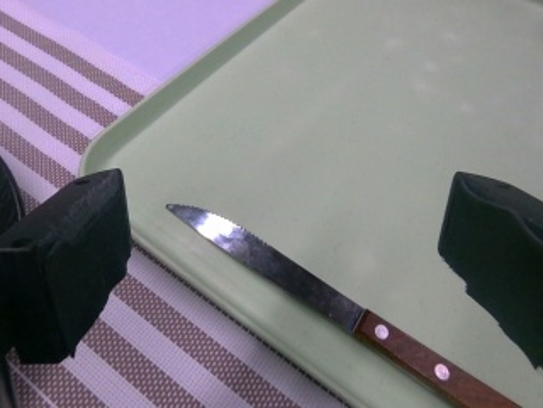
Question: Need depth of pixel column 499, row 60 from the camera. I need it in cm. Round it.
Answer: 28 cm

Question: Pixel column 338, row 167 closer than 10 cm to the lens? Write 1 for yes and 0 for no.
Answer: 0

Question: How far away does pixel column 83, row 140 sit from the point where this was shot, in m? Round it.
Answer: 0.21 m

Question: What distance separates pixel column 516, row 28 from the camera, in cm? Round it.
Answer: 31 cm

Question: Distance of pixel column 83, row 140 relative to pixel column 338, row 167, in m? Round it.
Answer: 0.15 m

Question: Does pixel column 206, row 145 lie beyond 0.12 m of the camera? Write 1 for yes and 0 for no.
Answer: 1

